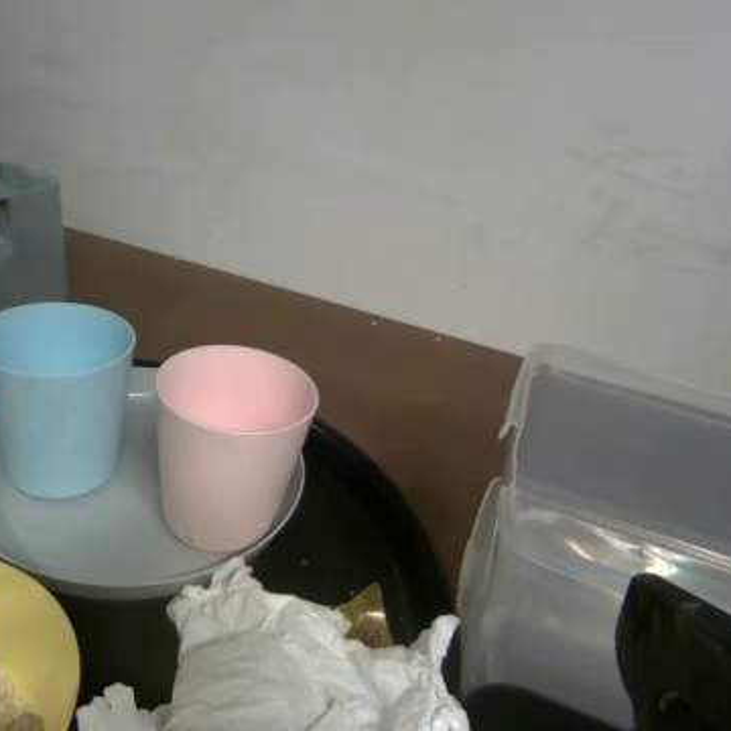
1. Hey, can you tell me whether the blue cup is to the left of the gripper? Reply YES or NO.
YES
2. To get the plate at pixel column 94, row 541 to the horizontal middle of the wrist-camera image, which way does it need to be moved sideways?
right
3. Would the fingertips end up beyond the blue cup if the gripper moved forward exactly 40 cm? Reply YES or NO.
YES
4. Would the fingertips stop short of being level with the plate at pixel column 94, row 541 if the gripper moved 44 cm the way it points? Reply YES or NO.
NO
